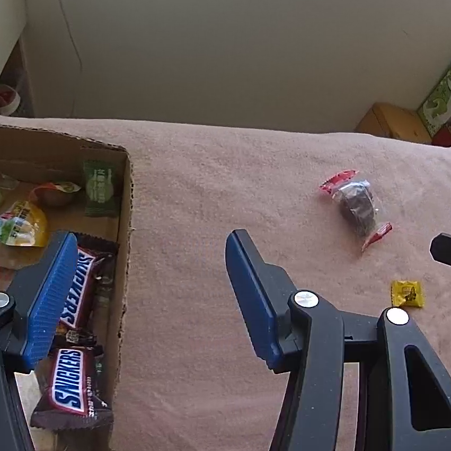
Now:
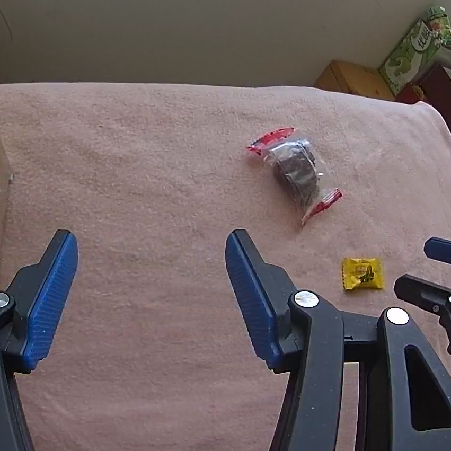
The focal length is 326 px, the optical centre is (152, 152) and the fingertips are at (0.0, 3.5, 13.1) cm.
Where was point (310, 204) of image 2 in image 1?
[368, 235]
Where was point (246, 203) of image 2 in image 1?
[319, 233]
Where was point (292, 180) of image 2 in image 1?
[356, 214]
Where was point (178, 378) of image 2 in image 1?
[266, 377]
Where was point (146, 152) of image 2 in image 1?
[241, 188]
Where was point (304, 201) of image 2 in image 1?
[364, 232]
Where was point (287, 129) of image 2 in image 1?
[350, 172]
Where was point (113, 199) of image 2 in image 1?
[216, 227]
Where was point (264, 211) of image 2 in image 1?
[332, 240]
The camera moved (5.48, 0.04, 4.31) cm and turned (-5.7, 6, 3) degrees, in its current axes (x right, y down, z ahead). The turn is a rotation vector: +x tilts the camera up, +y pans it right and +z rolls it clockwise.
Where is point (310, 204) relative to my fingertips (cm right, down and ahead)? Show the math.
Same point in image 1: (368, 235)
Lens distortion: too large to triangulate
Depth by eye ≈ 23.7 cm
Right of the camera ≈ 12.7 cm
Down from the camera ≈ 4.2 cm
Offset = (right, down, depth) - fingertips = (12.7, 4.2, 23.7) - (0.0, 3.5, 13.1) = (12.7, 0.7, 10.6) cm
Between the fingers? no
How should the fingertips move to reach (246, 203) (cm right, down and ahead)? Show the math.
Same point in image 1: (319, 233)
Lens distortion: too large to triangulate
Depth by eye ≈ 24.1 cm
Right of the camera ≈ 7.2 cm
Down from the camera ≈ 3.9 cm
Offset = (right, down, depth) - fingertips = (7.2, 3.9, 24.1) - (0.0, 3.5, 13.1) = (7.2, 0.4, 11.0) cm
Between the fingers? no
